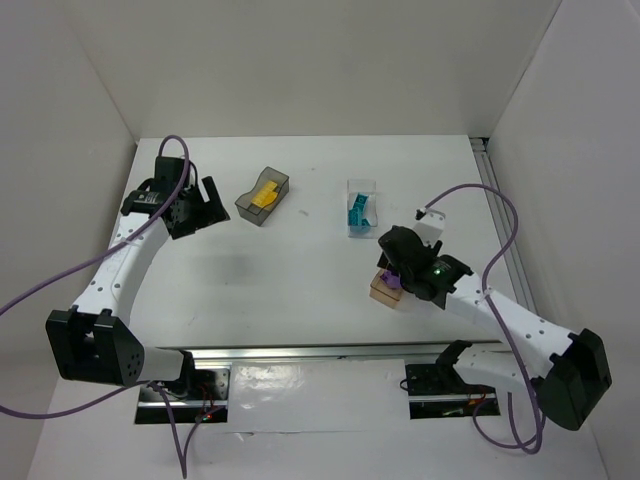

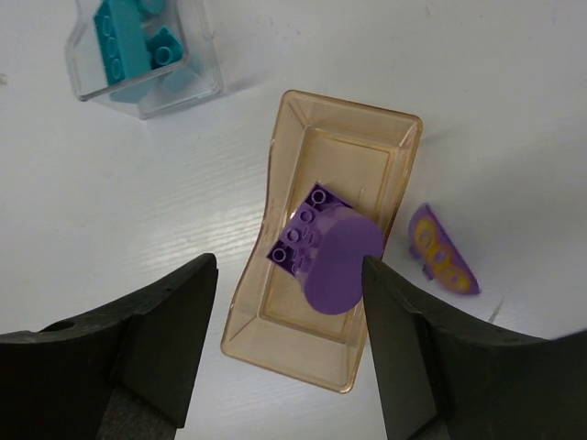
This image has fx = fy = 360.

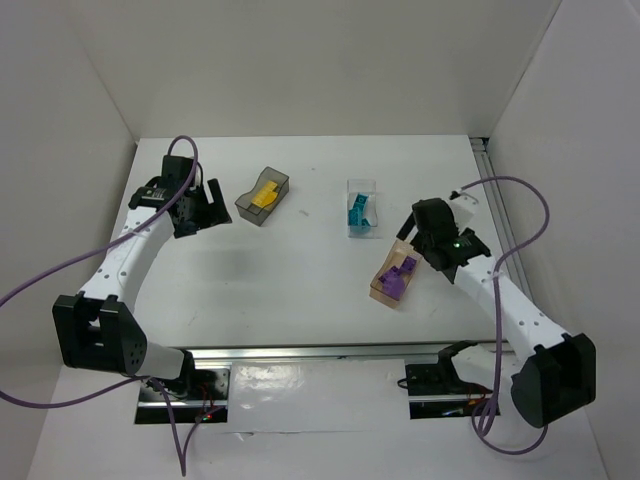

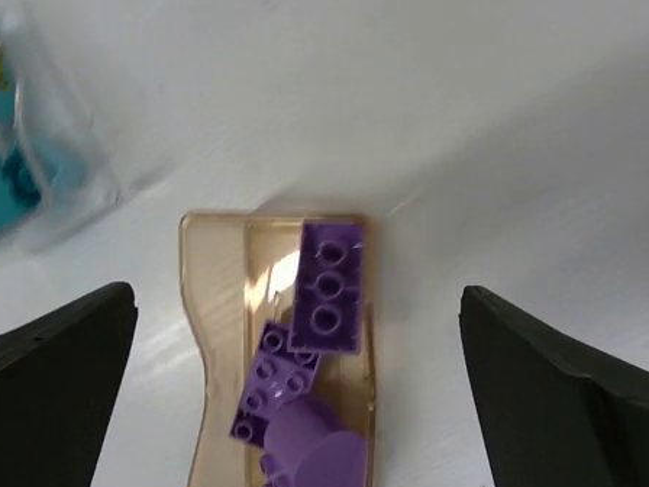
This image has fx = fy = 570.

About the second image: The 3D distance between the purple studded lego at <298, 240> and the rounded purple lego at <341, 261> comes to 3.9 centimeters.
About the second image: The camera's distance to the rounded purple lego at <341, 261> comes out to 20.1 centimeters.
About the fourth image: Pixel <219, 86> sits 29.2 centimeters from the camera.
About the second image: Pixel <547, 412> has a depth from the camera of 4.2 centimeters.
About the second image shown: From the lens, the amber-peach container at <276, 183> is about 23.9 centimeters away.
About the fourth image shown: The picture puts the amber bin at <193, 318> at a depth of 30.5 centimeters.
